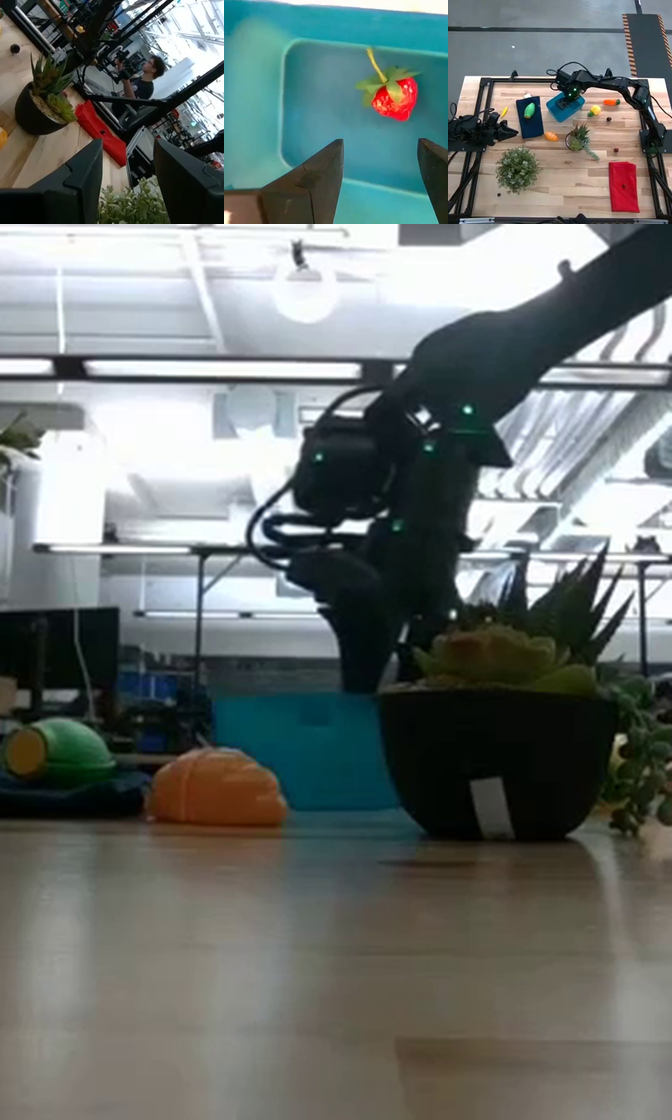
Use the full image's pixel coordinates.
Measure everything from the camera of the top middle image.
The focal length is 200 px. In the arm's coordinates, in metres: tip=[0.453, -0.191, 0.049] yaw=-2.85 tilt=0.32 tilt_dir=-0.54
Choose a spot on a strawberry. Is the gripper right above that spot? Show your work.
Strawberry: pixel (393, 97)
Going straight down, the gripper lands at: (391, 128)
Offset right in the image ≈ 0.004 m
Offset up in the image ≈ 0.026 m
Image right, in the arm's axes = (cos(yaw), sin(yaw)) = (cos(-2.85), sin(-2.85)) = (-0.958, -0.287)
Image up, in the arm's axes = (-sin(yaw), cos(yaw)) = (0.287, -0.958)
Move = offset right × image right + offset up × image up = 0.004 × (-0.958, -0.287) + 0.026 × (0.287, -0.958) = (0.004, -0.026) m
Goal = tip + move = (0.453, -0.191) + (0.004, -0.026) = (0.457, -0.217) m
Distance to move = √(0.004² + (-0.026)²) = 0.026 m
Lined up (within 0.02 m)? 0.026 ≥ 0.02, so no
